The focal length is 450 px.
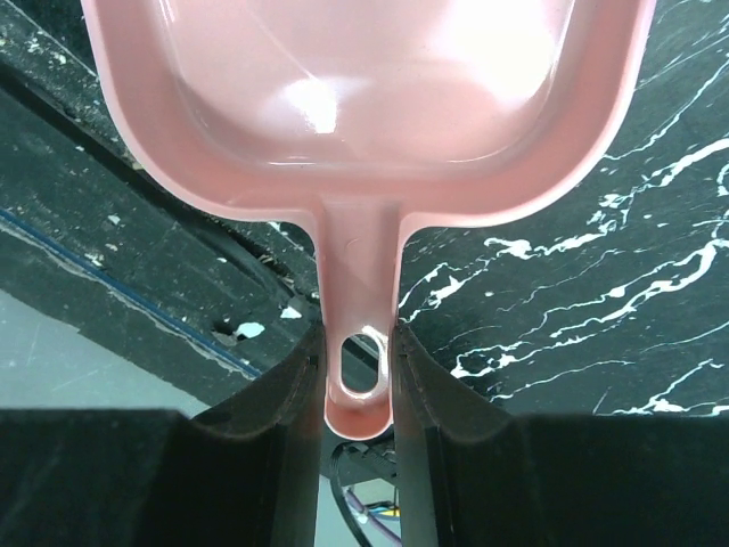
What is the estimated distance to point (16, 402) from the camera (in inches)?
13.06

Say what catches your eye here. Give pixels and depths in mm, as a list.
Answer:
- pink dustpan (365,101): 139 mm

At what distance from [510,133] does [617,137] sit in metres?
0.051

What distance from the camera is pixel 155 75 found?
0.130 metres

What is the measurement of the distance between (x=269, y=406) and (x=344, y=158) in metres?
0.091

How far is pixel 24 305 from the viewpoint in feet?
0.835

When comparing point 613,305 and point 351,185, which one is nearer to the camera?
point 351,185

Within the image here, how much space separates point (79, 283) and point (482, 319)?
214mm

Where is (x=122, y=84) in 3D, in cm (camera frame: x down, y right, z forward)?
(-5.2, -6.5, 11.9)

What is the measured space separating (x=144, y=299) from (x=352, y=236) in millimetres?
165

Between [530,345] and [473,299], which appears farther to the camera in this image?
[530,345]

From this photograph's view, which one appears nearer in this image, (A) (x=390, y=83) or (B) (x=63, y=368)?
(A) (x=390, y=83)

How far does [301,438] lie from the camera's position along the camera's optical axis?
0.266ft

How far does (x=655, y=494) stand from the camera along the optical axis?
30mm

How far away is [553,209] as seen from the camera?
18.4cm

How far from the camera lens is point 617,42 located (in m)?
0.112

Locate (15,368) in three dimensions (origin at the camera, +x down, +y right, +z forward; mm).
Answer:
(62, -239, 301)

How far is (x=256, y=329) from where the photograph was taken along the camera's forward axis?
0.844ft
